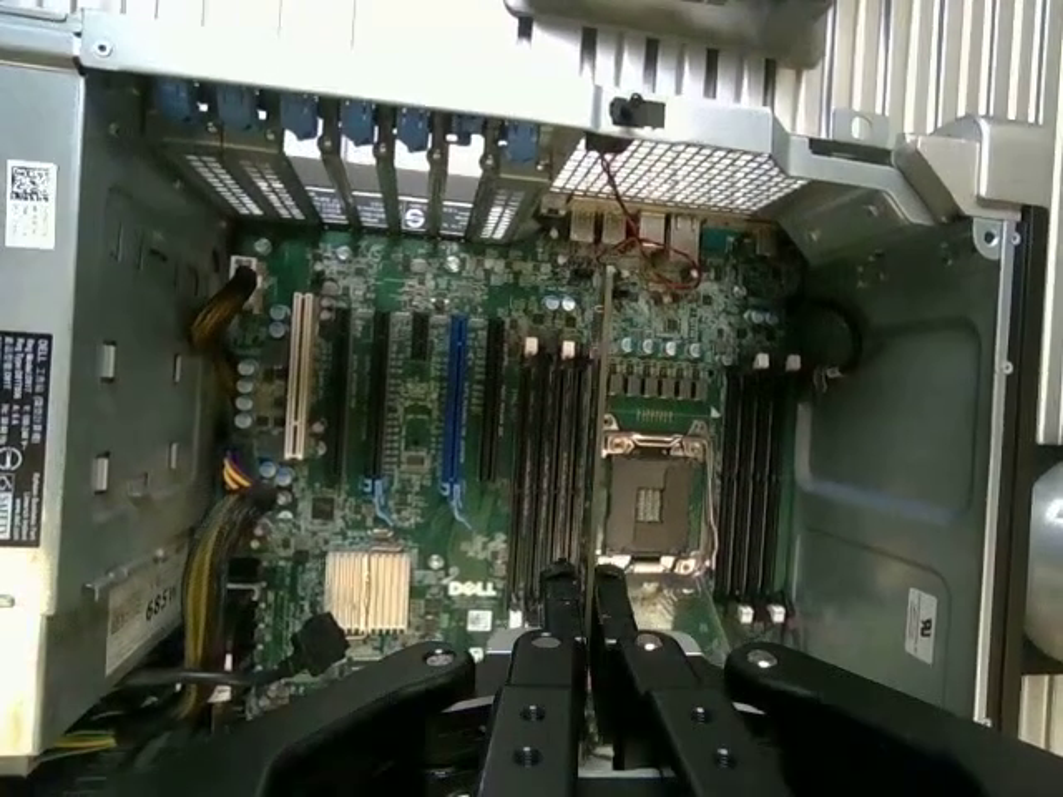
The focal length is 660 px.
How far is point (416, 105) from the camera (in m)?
0.21
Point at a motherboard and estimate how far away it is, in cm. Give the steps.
Pixel: (467, 415)
Endpoints: (228, 449), (723, 442)
Span in pixels = √((723 − 228)² + (449 − 442)²) = 495 px
Real span ≈ 27.2 cm
Depth = focal length × real span / span in pixels = 660 × 27.2 / 495 = 36.3 cm
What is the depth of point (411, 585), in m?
0.36
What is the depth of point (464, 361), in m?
0.36
